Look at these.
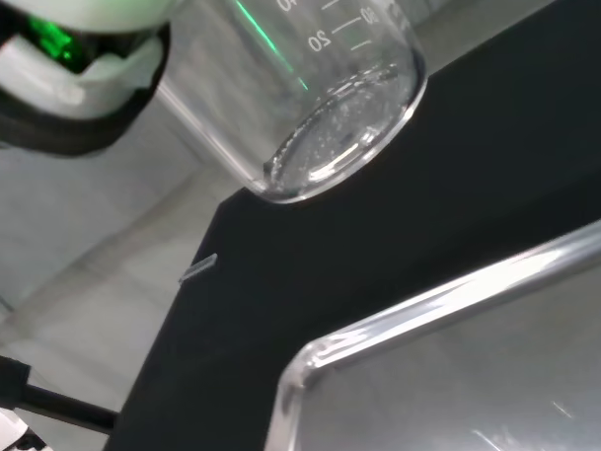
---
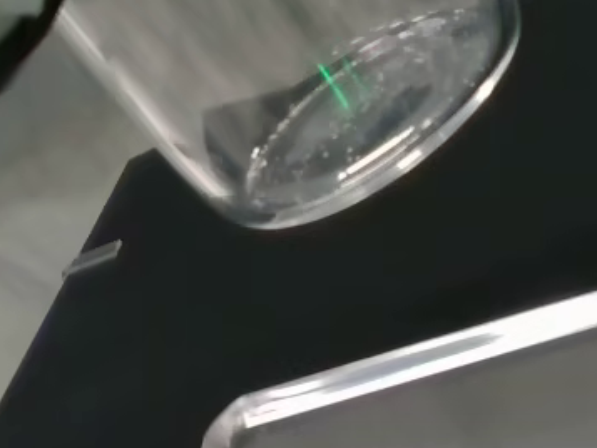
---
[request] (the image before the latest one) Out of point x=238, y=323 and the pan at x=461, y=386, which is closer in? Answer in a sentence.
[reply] Of point x=238, y=323 and the pan at x=461, y=386, the lower depth value goes to the pan at x=461, y=386.
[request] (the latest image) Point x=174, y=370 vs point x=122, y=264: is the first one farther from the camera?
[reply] No.
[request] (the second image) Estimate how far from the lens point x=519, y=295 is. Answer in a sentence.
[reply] Judging by eye, point x=519, y=295 is 18.3 inches from the camera.
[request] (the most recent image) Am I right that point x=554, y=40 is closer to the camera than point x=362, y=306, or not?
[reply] No.
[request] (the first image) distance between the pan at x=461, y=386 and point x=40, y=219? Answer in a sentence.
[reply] The 3D distance between the pan at x=461, y=386 and point x=40, y=219 comes to 38.9 inches.
